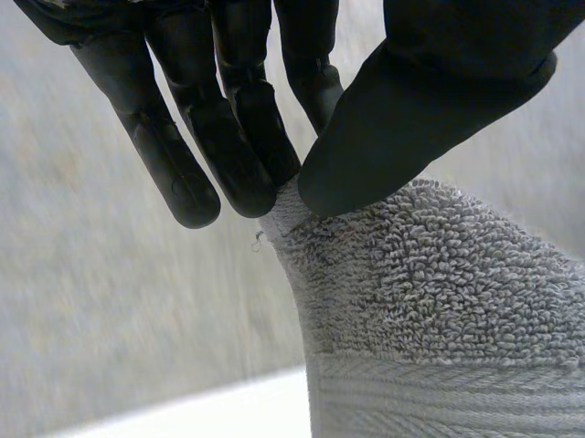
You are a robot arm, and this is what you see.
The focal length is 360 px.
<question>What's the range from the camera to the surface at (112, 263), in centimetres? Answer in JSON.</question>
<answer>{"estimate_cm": 57.3}</answer>
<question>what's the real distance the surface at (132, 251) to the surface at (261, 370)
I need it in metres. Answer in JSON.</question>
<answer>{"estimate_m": 0.314}</answer>
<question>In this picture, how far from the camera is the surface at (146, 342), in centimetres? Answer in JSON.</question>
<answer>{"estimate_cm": 58.9}</answer>
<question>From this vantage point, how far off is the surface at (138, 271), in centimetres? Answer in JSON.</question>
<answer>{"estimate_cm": 58.6}</answer>
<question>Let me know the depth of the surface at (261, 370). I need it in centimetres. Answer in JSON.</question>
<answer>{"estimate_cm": 66.0}</answer>
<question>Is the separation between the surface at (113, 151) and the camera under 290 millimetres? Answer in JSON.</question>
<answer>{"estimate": false}</answer>
